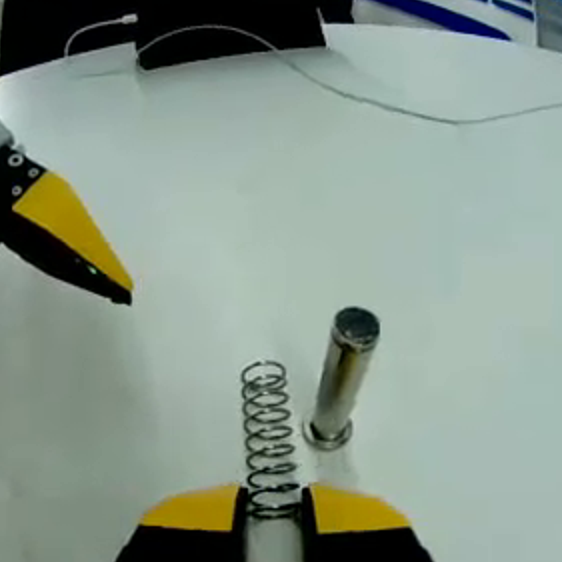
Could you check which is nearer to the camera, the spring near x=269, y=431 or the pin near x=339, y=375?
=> The pin.
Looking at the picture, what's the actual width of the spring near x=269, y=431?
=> 1.6 centimetres.
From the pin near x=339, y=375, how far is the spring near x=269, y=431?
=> 4.7 centimetres.
